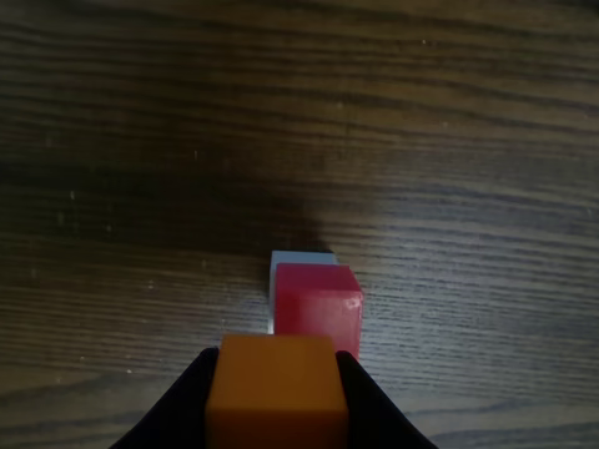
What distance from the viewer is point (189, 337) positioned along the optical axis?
17.4cm

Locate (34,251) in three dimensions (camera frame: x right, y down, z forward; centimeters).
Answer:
(-11.4, 1.1, 16.5)

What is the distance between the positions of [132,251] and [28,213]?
47mm

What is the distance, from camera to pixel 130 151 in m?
0.160

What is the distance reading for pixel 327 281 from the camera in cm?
12.8

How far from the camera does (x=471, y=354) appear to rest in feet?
0.593

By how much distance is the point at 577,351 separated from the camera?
182mm

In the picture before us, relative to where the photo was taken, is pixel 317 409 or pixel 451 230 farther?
pixel 451 230

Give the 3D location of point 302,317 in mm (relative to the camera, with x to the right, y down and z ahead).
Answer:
(1, 28, 121)

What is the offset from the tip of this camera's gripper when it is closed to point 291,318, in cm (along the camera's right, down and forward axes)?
(0.4, -0.8, 2.5)

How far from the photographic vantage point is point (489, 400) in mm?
185

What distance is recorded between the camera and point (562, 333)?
0.181 metres

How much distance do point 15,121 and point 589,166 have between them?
23.2 centimetres

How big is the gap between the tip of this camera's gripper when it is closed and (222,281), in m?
0.079

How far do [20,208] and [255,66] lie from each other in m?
0.114

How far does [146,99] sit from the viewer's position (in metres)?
0.157

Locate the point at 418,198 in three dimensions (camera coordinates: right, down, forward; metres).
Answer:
(0.048, -0.010, 0.168)

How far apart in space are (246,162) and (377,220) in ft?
0.192

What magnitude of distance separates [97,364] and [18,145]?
10.0cm

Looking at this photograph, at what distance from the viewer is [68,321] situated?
0.558 feet

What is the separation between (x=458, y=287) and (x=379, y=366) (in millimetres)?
48

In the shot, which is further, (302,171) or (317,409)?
(302,171)

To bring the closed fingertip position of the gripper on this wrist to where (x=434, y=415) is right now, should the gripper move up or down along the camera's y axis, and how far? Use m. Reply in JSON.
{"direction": "down", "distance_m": 0.050}

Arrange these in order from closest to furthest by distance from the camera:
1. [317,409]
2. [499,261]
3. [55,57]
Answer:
[317,409], [55,57], [499,261]

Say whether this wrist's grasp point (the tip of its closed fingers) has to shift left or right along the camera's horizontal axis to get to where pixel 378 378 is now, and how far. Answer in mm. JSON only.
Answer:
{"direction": "right", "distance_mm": 41}

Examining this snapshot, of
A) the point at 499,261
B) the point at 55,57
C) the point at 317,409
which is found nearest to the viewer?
the point at 317,409
